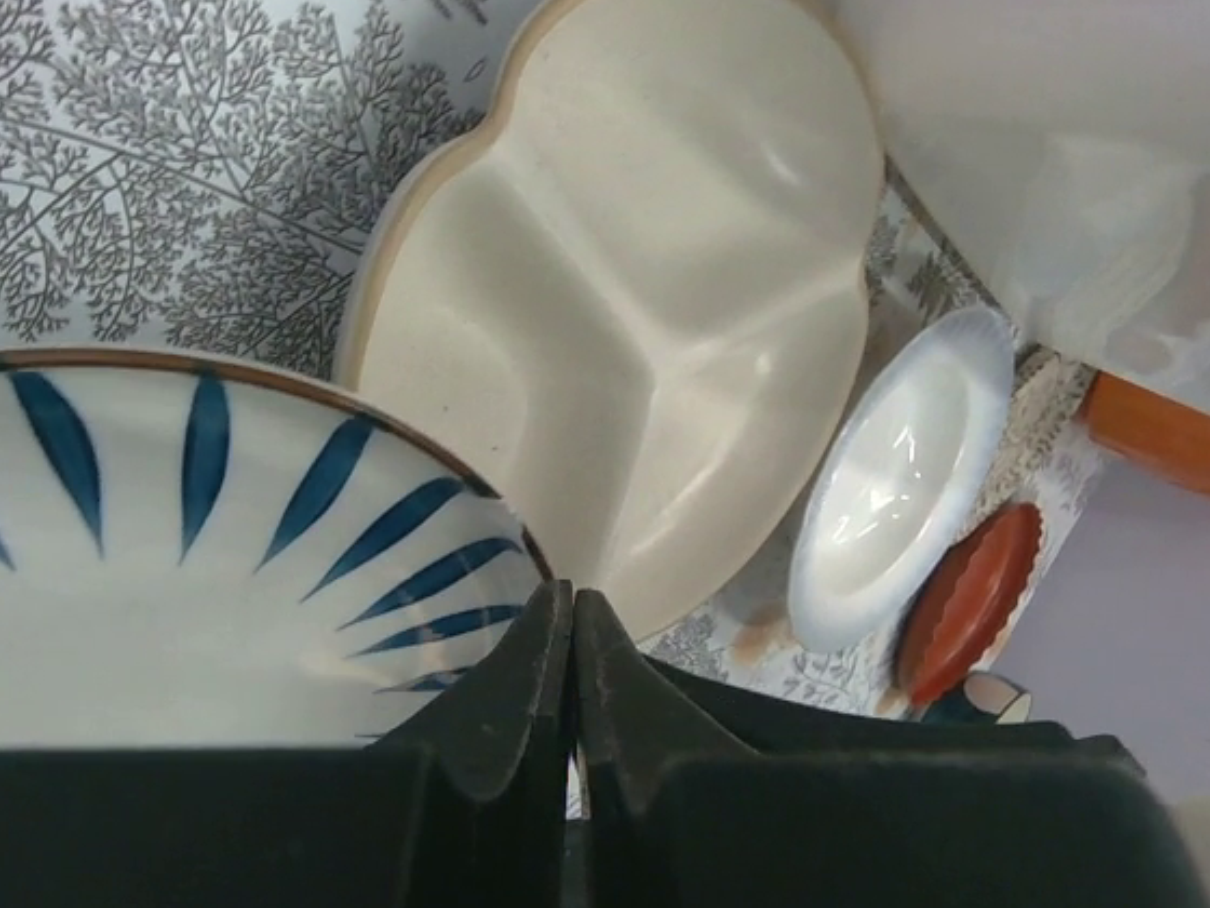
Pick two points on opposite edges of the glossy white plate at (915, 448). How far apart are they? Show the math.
Physical span ≈ 17.6 cm
Opposite edges: (815, 649), (985, 308)
Apparent span = sqrt((985 - 815)^2 + (649 - 308)^2) = 381 px
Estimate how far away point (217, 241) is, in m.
0.189
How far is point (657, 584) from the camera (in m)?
0.311
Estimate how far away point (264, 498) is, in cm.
17.1
